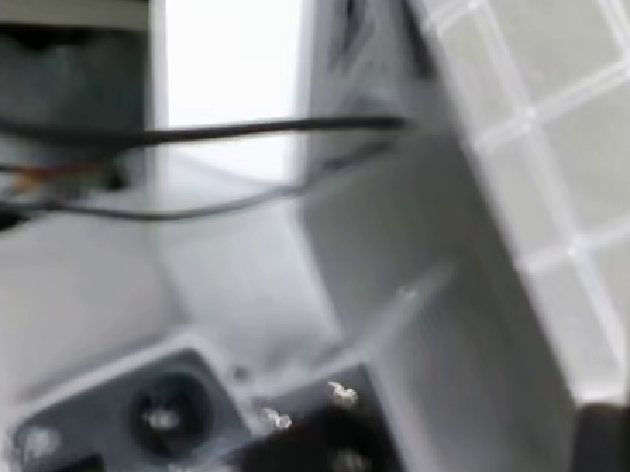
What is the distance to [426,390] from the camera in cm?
38.3

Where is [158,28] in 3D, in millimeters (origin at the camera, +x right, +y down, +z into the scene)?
(-82, -109, 452)

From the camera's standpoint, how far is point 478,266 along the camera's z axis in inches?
21.89

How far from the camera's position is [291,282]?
0.506 meters

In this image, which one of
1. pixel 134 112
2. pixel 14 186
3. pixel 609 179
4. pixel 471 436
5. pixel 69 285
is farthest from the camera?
pixel 134 112

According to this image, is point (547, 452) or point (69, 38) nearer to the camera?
point (547, 452)

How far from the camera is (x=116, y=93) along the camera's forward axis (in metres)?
1.224

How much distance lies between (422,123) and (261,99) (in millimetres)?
139

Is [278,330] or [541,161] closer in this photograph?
[541,161]

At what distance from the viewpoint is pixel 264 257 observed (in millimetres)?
516

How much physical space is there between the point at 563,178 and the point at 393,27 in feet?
0.646

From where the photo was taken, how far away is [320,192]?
506mm

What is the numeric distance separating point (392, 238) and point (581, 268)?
0.808ft

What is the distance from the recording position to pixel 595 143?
0.283m

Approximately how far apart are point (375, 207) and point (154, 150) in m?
0.140

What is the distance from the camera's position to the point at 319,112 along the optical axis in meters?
0.463

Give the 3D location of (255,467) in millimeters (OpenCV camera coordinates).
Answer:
(-22, 84, 312)

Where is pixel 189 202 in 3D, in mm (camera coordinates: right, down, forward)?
(-77, -21, 526)

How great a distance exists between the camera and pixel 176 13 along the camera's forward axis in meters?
0.439

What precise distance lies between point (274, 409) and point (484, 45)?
17.7 cm

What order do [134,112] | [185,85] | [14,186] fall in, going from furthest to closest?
1. [134,112]
2. [14,186]
3. [185,85]

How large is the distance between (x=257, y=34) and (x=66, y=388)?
0.218 m

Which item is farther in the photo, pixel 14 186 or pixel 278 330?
pixel 14 186
